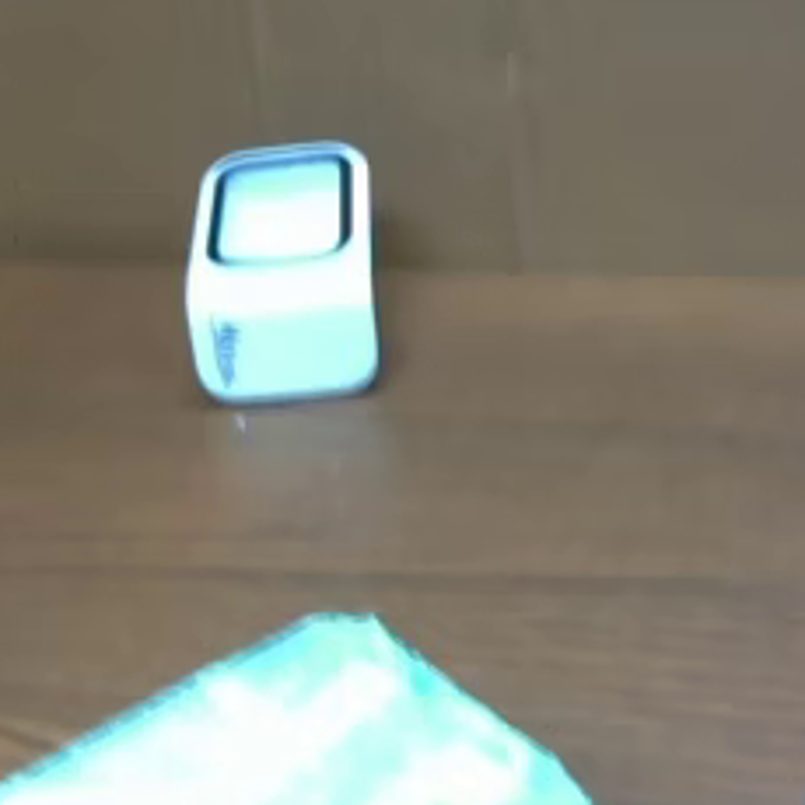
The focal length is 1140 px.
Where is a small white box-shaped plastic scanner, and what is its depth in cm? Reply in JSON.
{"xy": [278, 295], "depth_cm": 53.4}
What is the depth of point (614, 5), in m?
0.57
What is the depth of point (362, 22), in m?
0.63
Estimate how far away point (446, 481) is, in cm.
47.4
